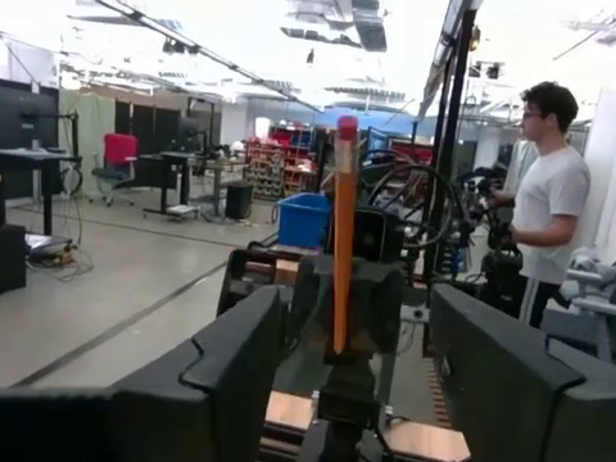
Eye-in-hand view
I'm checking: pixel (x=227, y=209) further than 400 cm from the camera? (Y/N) Y
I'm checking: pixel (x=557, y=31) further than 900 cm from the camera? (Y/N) N
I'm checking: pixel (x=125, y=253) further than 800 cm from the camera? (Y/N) N
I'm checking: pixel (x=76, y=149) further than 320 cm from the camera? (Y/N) Y
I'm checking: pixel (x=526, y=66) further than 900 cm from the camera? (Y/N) N
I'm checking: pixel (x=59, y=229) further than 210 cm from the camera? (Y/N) Y
